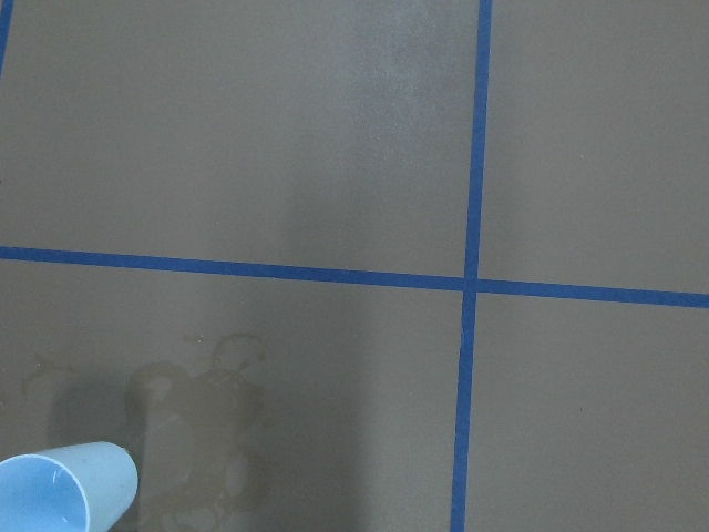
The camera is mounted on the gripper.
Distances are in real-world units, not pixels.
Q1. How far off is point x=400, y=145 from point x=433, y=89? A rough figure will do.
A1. 52 millimetres

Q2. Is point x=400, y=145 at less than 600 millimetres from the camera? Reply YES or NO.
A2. YES

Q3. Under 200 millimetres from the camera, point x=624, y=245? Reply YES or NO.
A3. NO

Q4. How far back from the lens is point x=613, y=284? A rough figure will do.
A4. 372 millimetres

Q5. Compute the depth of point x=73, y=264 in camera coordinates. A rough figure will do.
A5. 400 millimetres

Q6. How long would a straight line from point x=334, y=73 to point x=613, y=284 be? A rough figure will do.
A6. 265 millimetres

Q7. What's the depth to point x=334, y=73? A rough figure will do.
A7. 403 millimetres

